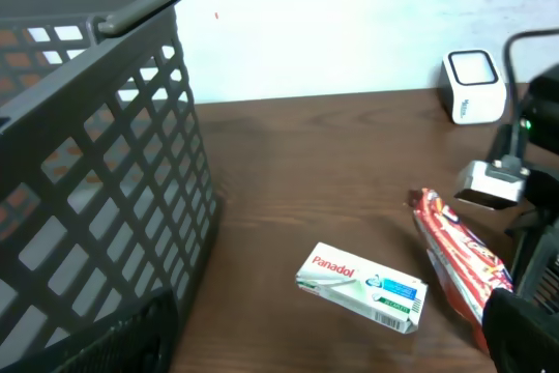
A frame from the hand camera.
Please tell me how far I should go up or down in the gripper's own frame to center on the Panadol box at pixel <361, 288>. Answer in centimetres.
16.7 cm down
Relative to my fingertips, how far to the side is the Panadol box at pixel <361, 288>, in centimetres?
3.1 cm right
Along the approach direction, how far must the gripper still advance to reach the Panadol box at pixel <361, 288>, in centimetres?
~18.7 cm
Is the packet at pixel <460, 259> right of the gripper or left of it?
right
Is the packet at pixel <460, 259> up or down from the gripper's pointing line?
down
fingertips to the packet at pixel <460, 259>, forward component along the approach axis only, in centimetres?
~14.1 cm
